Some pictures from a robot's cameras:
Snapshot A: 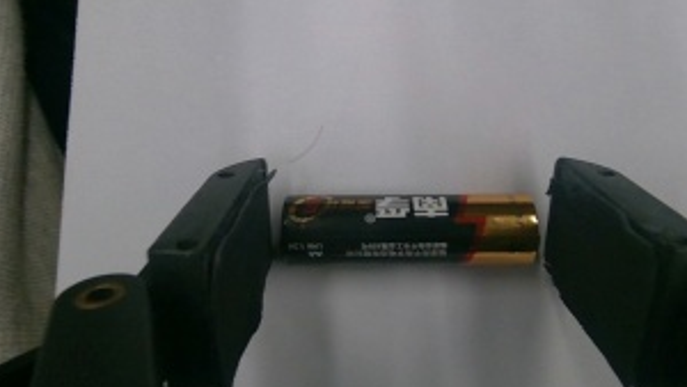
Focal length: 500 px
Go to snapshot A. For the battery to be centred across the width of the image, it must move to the left.
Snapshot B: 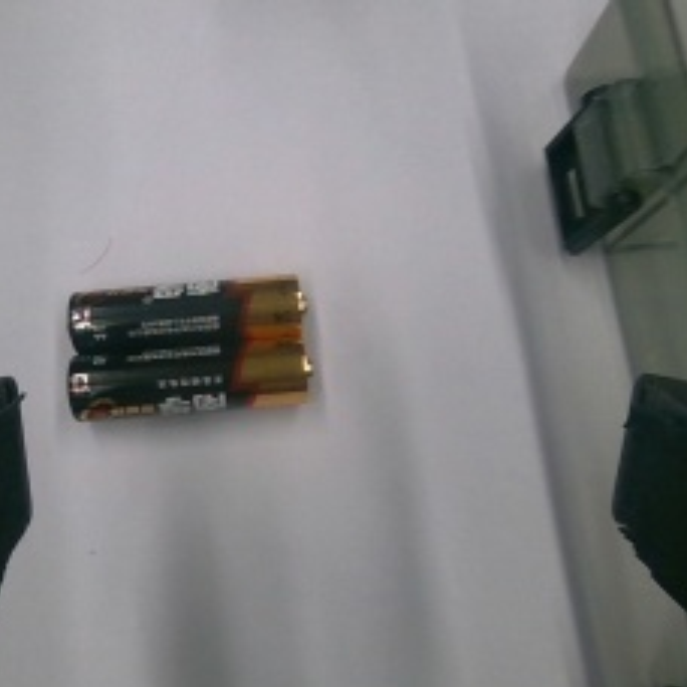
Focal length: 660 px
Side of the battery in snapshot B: left.
